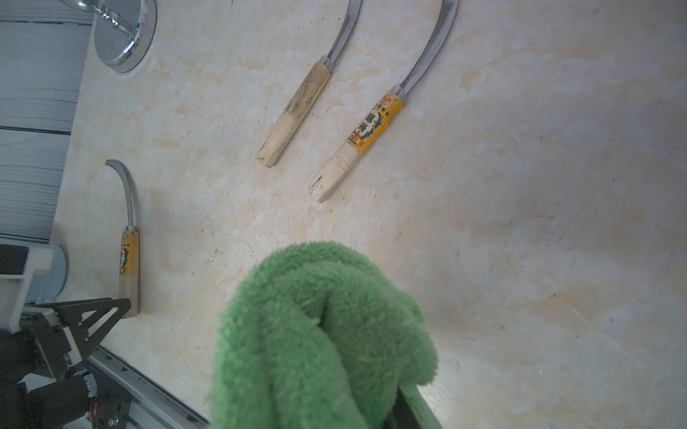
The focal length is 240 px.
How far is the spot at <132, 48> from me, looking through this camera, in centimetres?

41.2 cm

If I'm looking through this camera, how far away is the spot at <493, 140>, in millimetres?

217 mm

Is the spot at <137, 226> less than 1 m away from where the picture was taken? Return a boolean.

true

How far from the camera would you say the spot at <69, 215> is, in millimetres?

483 mm

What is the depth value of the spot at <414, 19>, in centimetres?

25.1 cm

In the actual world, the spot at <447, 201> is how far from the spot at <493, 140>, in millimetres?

64 mm

